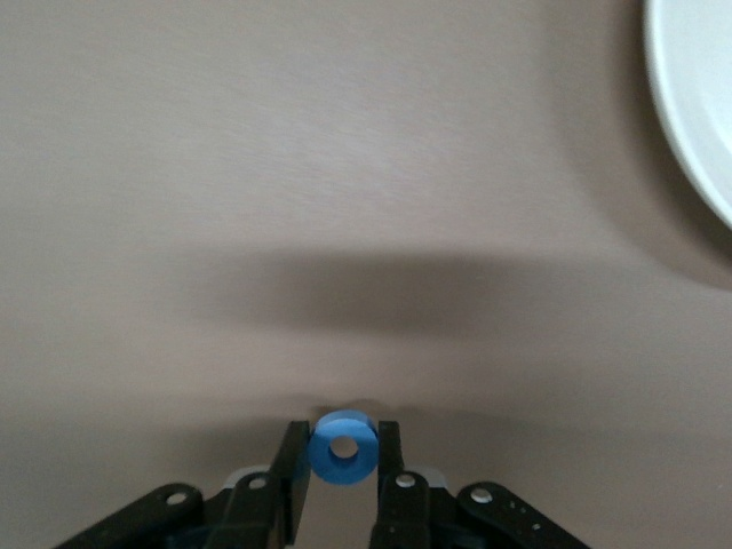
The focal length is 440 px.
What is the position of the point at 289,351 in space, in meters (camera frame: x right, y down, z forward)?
(-0.032, 0.029, 0.176)

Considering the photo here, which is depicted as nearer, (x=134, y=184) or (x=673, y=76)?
(x=673, y=76)

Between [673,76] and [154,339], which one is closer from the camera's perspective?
[673,76]

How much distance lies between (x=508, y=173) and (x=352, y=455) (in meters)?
0.12

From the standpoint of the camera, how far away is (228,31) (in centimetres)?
15.9

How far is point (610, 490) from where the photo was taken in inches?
7.24

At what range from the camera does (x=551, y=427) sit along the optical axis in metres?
0.18

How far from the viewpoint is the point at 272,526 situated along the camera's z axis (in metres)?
0.10

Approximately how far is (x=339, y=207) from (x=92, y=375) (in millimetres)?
120

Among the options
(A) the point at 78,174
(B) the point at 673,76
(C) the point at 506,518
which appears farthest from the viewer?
(A) the point at 78,174

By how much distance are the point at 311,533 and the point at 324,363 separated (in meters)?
0.08

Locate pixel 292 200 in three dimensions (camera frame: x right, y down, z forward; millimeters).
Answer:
(-29, -30, 168)

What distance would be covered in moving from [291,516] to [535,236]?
12.8 cm

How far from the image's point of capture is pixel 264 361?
0.579 feet

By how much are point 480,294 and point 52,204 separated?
168 millimetres

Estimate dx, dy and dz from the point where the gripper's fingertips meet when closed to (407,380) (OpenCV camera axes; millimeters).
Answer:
(26, -22, 13)

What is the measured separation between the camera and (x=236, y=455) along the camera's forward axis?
18.2 centimetres

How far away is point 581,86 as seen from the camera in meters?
0.16

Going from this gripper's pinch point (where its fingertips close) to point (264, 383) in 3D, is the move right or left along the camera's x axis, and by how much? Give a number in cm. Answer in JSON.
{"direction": "left", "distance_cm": 3.2}

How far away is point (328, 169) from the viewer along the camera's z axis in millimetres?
166

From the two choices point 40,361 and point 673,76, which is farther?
point 40,361

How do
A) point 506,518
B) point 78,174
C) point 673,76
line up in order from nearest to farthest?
point 506,518
point 673,76
point 78,174

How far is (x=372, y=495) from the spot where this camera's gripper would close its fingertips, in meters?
0.04

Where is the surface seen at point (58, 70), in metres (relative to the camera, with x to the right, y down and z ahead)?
(-0.114, -0.077, 0.161)

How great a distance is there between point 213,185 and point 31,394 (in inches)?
4.48

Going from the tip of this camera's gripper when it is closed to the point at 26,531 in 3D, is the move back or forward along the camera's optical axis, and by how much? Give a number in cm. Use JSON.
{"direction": "forward", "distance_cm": 2.2}

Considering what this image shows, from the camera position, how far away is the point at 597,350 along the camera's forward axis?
0.18m
